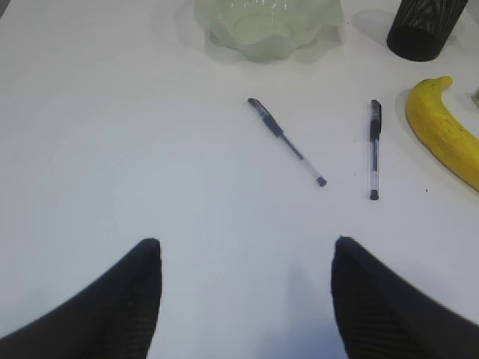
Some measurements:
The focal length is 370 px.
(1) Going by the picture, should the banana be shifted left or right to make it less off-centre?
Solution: Left.
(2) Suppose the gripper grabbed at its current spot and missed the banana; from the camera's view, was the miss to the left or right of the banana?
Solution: Left.
